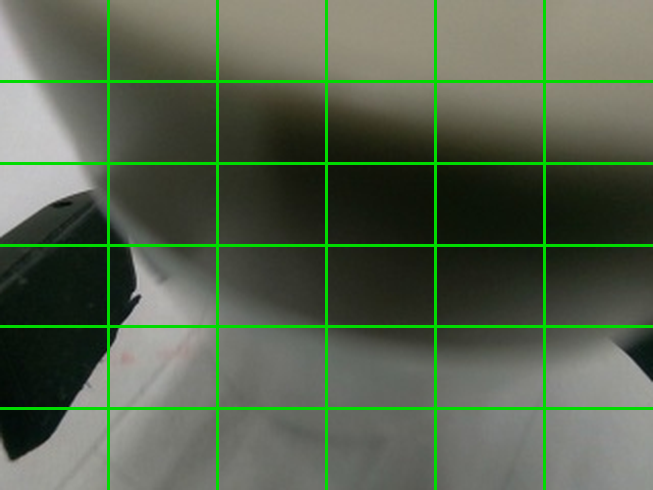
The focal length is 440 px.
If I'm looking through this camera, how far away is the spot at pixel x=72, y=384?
about 0.068m
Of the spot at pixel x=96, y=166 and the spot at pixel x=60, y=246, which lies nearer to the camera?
the spot at pixel x=60, y=246
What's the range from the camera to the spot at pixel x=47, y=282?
about 0.063m
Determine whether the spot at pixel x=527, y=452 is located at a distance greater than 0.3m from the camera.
no
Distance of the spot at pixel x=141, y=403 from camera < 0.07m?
no
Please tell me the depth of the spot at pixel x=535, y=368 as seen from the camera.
about 0.111m
